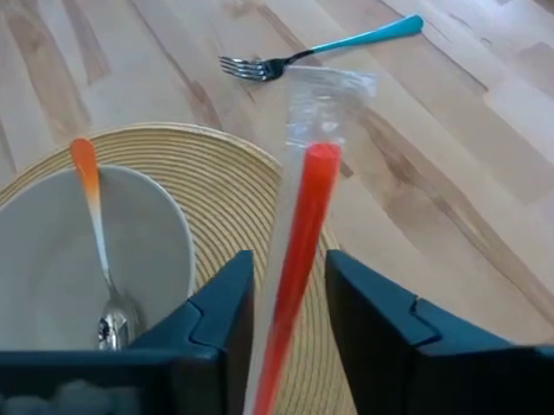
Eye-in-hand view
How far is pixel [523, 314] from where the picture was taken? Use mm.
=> It's about 269 millimetres away.
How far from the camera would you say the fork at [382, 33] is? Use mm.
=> Roughly 379 millimetres from the viewpoint.
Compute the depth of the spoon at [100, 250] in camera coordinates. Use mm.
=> Around 273 millimetres.
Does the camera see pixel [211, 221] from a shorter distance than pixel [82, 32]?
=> Yes
